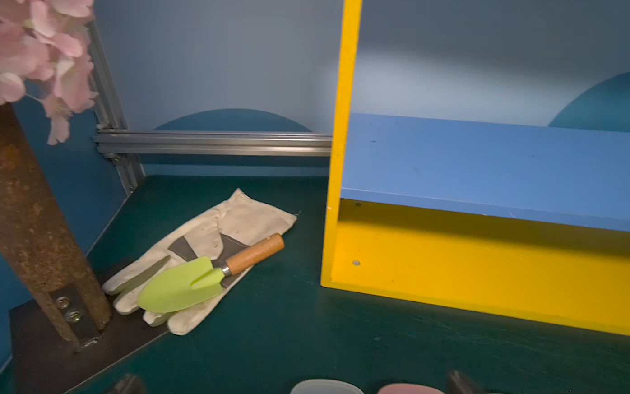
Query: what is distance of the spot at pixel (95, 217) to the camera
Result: The camera is 471mm from the spot at pixel (95, 217).
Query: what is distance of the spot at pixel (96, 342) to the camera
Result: The camera is 309mm from the spot at pixel (96, 342).
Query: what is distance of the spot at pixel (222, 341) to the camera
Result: The camera is 325mm from the spot at pixel (222, 341).
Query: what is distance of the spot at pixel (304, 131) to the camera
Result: The camera is 556mm from the spot at pixel (304, 131).
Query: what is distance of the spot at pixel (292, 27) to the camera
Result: The camera is 468mm from the spot at pixel (292, 27).
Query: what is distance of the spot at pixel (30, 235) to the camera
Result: The camera is 220mm from the spot at pixel (30, 235).
